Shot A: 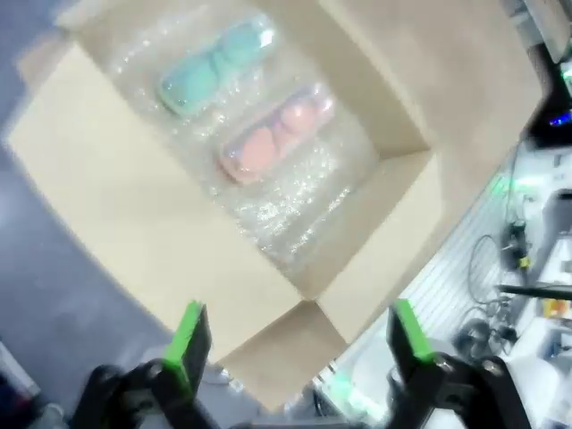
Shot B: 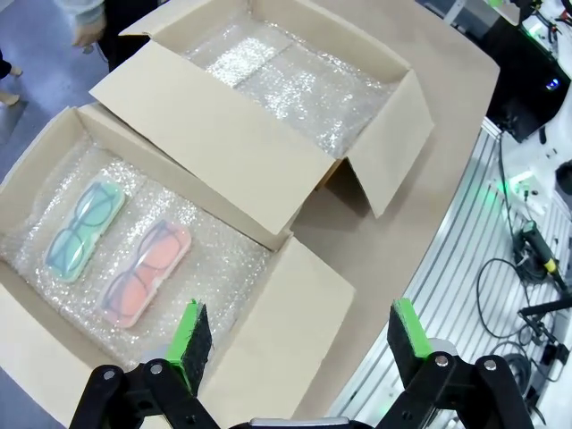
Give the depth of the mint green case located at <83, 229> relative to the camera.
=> 411 millimeters.
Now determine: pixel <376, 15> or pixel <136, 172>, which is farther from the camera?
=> Pixel <376, 15>.
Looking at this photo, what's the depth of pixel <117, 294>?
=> 399 millimeters.
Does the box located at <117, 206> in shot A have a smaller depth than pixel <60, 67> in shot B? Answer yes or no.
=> Yes.
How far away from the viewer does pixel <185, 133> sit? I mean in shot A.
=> 363 millimeters.
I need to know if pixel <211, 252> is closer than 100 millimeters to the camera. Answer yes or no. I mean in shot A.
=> No.
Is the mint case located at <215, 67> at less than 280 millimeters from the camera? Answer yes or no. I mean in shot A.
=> No.
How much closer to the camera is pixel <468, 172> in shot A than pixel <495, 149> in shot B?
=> 248 millimeters.
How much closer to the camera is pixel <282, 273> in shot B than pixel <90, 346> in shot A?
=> 79 millimeters.
